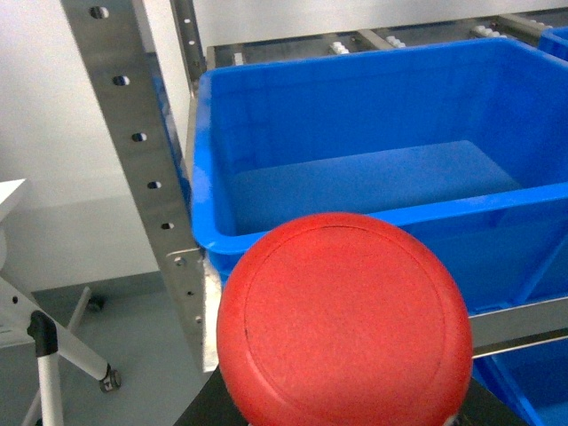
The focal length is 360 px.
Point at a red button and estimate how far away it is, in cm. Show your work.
Position in the image: (344, 325)
Edge pixels: (217, 319), (469, 319)
Size in the image = 469 − 217 = 252 px
Actual size ≈ 4.6 cm
Depth = focal length × actual size / size in the image = 360 × 4.6 / 252 = 6.6 cm
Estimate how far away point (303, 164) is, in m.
0.556
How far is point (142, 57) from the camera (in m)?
0.283
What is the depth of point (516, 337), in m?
0.379
